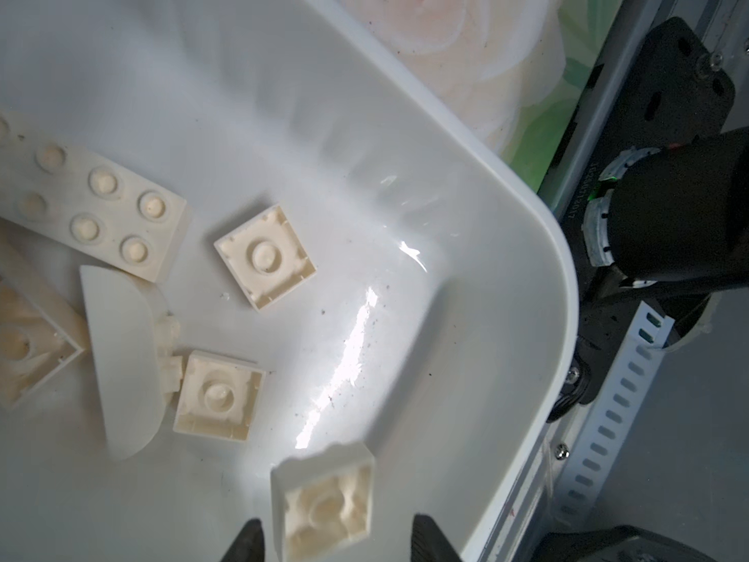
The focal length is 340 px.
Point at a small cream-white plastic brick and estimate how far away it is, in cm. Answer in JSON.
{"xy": [266, 259], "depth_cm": 14.3}
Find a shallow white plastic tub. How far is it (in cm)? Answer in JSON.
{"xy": [253, 102], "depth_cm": 13.7}
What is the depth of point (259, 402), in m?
0.16
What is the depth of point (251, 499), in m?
0.16
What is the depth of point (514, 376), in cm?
14.2
